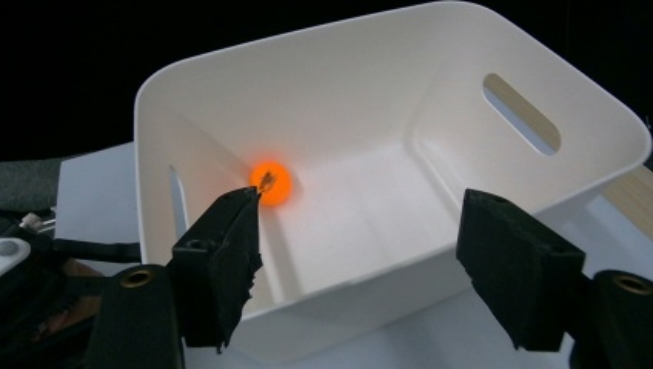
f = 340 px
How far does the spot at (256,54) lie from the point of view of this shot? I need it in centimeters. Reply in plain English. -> It's roughly 23.8 centimetres from the lens.
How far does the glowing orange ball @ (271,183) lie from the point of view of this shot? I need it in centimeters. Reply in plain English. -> It's roughly 31.6 centimetres from the lens.
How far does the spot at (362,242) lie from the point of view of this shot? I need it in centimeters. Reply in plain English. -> It's roughly 30.2 centimetres from the lens.
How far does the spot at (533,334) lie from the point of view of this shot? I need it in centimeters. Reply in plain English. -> It's roughly 7.2 centimetres from the lens.
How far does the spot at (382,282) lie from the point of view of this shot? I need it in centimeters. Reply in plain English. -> It's roughly 14.3 centimetres from the lens.
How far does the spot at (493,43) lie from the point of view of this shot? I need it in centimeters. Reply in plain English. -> It's roughly 25.6 centimetres from the lens.
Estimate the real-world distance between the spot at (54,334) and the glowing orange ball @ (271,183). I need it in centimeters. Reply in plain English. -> They're about 18.5 centimetres apart.
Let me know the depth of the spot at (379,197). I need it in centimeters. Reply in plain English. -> Maybe 32.8 centimetres.
